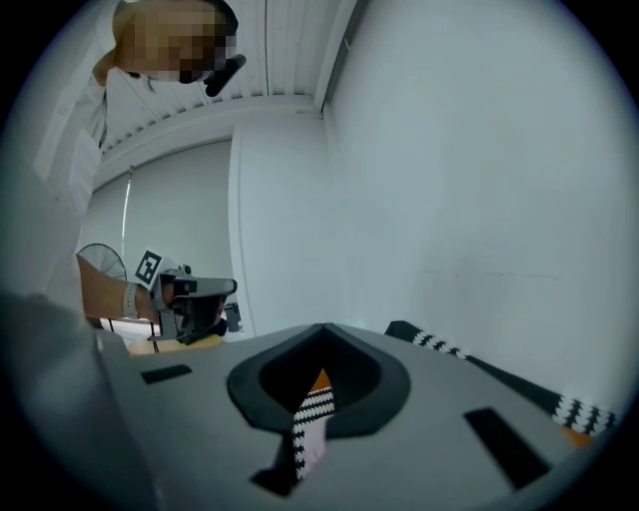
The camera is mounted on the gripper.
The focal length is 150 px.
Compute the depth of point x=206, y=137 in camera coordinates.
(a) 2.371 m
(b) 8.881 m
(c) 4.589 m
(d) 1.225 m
(d) 1.225 m

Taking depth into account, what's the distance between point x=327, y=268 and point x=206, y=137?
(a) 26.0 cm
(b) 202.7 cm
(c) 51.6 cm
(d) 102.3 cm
(b) 202.7 cm

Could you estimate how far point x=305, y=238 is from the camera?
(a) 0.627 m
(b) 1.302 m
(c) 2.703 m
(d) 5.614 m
(b) 1.302 m

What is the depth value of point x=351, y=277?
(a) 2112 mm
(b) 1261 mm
(b) 1261 mm

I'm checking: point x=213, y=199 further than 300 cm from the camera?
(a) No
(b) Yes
(a) No

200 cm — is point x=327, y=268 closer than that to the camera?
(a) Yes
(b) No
(a) Yes

